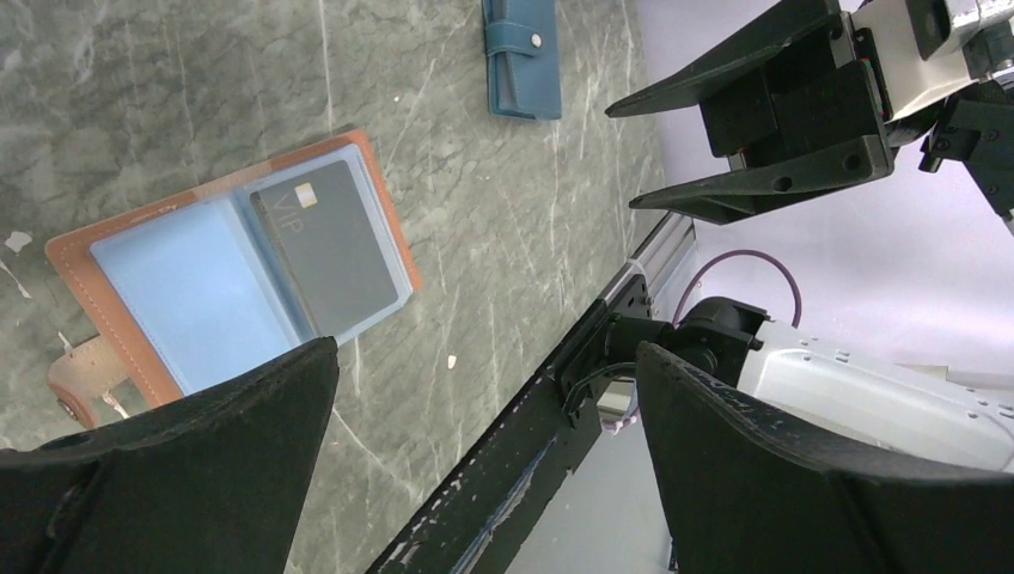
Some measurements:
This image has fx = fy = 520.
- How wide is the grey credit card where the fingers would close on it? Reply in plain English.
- Somewhere near 5.2 cm.
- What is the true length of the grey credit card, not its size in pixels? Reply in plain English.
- It comes to about 8.4 cm.
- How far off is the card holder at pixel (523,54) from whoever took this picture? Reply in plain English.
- About 38.1 cm.
